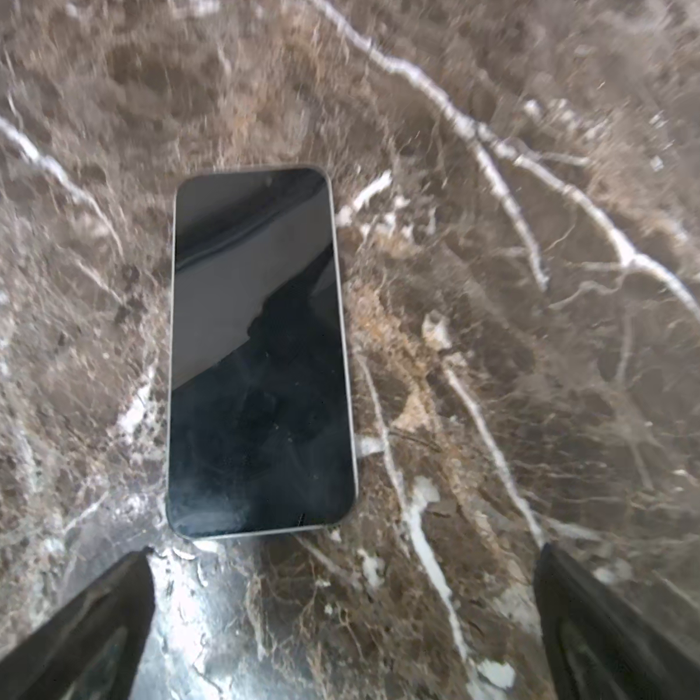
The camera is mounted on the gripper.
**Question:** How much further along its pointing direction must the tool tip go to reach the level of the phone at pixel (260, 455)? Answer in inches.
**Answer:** 2.2

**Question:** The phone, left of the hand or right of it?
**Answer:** left

